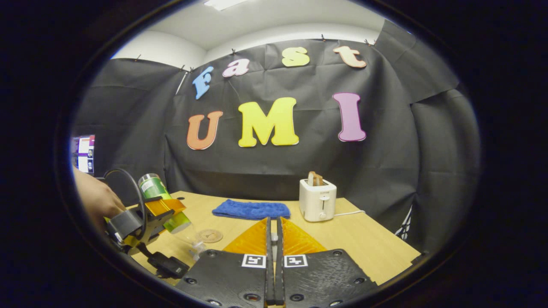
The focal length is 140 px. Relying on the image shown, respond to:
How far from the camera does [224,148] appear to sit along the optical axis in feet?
2.563

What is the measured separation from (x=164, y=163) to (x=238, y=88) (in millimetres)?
901

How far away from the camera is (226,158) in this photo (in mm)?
771

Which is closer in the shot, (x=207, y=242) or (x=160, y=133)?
(x=207, y=242)

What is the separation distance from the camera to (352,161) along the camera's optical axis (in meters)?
0.593

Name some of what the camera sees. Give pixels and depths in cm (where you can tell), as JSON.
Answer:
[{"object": "bottle", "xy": [154, 188]}, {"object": "white toaster", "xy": [317, 199], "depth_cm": 43.8}, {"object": "coaster", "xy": [209, 235], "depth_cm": 35.1}, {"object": "wooden table", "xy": [368, 244], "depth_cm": 24.0}, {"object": "folded blue cloth", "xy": [251, 209], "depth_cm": 56.5}]

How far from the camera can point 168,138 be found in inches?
35.32

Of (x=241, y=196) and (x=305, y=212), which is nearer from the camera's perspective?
(x=305, y=212)

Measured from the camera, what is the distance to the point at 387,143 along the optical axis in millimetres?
521

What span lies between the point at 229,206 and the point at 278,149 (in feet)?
1.321

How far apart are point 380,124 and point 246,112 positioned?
29.46 inches

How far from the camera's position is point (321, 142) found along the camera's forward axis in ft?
2.080

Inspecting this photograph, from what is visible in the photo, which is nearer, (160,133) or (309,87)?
(309,87)

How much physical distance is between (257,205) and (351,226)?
41.6 cm

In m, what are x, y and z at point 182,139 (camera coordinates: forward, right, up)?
(0.869, -0.696, 0.148)

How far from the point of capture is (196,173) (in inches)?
32.10

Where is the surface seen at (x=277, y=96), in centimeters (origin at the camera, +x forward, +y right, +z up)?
(72.9, 1.7, 39.7)

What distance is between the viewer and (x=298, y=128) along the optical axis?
67.8 cm
